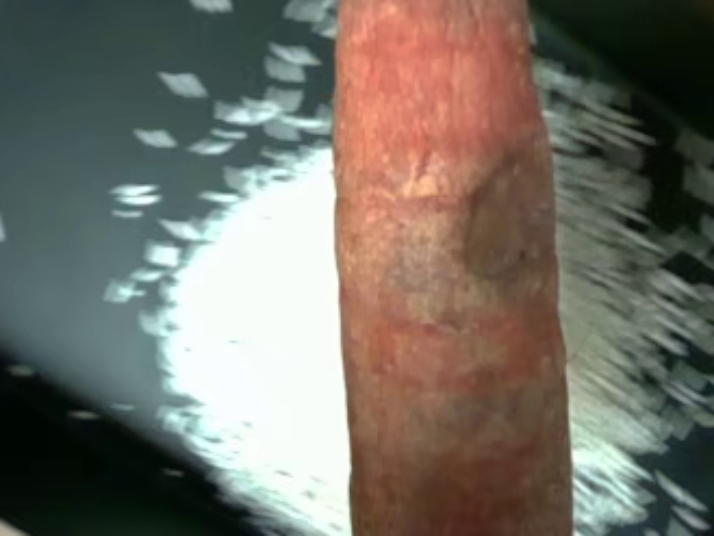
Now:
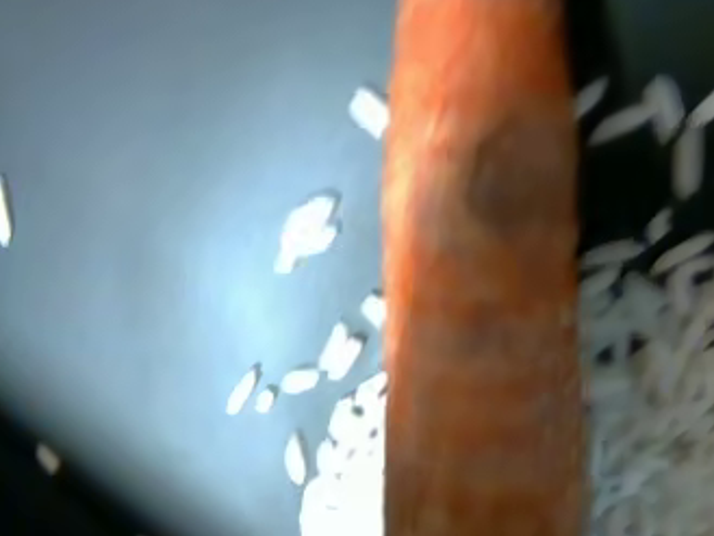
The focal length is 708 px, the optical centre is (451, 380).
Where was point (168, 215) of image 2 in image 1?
[75, 209]
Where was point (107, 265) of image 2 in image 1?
[48, 243]
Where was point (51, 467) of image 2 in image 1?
[27, 374]
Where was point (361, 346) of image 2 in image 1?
[175, 250]
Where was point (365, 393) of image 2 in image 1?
[183, 275]
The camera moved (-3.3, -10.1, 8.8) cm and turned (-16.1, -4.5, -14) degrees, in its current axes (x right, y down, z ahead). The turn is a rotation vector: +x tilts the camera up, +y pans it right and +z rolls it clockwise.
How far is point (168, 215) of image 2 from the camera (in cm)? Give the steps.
Match in image 1: (75, 209)
Lens distortion: small
Corrected for the turn = (75, 209) rotated by (16.1, 4.5, 14) degrees = (181, -103)
Shift in y = -103 - 215 = -318 px
Pixels from centre = -103 - 380 = -483 px
Depth = (focal length · move down - pixels from centre · move ahead) / shift = (708 · (-10.1) - (-483) · 8.8) / (-318) = (-7150.8 - (-4250.4)) / (-318) = -2900.4 / (-318) = 9.1 cm
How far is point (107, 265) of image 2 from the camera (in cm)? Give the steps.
Match in image 1: (48, 243)
Lens distortion: small
Corrected for the turn = (48, 243) rotated by (16.1, 4.5, 14) degrees = (149, -68)
Shift in y = -68 - 265 = -333 px
Pixels from centre = -68 - 380 = -448 px
Depth = (focal length · move down - pixels from centre · move ahead) / shift = (708 · (-10.1) - (-448) · 8.8) / (-333) = (-7150.8 - (-3942.4)) / (-333) = -3208.4 / (-333) = 9.6 cm
